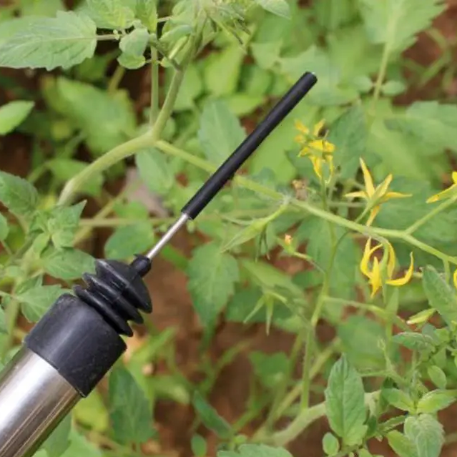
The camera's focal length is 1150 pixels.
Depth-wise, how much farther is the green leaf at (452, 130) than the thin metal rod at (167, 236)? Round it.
11 cm.
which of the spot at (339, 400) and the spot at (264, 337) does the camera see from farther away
The spot at (264, 337).
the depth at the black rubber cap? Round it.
35 cm.
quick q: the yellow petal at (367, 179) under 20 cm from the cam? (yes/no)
No.
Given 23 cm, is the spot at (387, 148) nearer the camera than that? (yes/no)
No.
